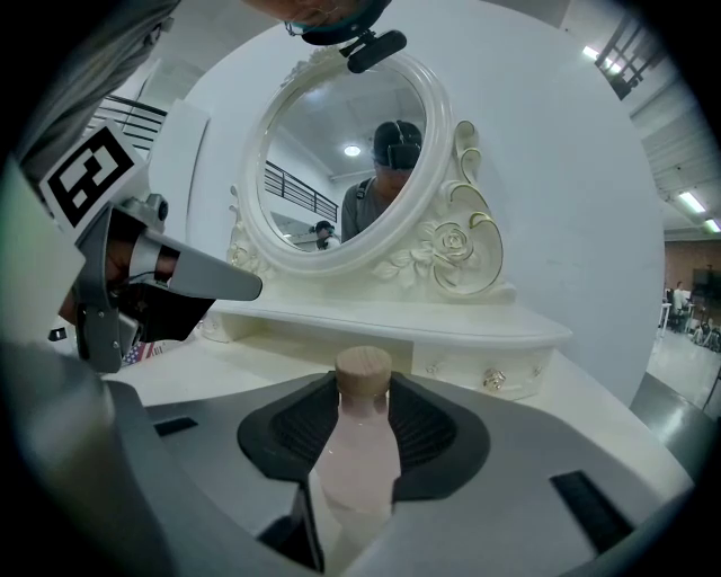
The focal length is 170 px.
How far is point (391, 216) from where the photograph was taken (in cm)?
26.2

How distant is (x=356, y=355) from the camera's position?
0.101 m

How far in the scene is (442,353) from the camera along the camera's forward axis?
0.154m

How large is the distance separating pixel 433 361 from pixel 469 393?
0.103m

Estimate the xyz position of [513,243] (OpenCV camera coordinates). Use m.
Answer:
(0.246, -0.073, 0.222)

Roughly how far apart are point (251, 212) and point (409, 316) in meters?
0.441

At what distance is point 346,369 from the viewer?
9.2 centimetres

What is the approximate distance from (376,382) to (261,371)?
231 millimetres

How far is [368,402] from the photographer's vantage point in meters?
0.092

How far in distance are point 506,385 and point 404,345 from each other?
11.9 centimetres

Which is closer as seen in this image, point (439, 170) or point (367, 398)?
point (367, 398)

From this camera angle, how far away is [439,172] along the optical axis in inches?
8.98

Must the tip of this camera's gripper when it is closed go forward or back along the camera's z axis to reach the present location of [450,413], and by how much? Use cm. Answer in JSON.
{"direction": "back", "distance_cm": 5.5}

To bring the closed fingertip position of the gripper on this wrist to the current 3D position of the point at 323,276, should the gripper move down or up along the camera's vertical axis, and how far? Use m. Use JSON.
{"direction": "up", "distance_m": 0.075}

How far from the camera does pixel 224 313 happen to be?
0.295 m

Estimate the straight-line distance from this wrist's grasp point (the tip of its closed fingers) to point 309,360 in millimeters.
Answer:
195

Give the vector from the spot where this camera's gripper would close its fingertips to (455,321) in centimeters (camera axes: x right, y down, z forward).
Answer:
(11.4, -1.4, 7.6)

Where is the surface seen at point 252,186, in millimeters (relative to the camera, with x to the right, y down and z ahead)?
(-304, -280, 379)

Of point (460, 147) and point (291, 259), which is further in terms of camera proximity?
point (291, 259)

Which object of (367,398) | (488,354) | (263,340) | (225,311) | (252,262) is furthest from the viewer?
(252,262)

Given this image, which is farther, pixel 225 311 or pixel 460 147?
pixel 225 311

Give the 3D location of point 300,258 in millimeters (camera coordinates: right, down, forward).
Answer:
(-127, -59, 328)

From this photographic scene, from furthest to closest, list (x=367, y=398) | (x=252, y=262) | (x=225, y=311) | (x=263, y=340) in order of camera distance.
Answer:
(x=252, y=262)
(x=263, y=340)
(x=225, y=311)
(x=367, y=398)

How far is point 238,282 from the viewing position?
11.9cm

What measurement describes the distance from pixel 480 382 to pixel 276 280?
16.25 inches

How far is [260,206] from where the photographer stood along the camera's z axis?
0.387 meters

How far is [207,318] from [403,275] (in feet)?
1.416
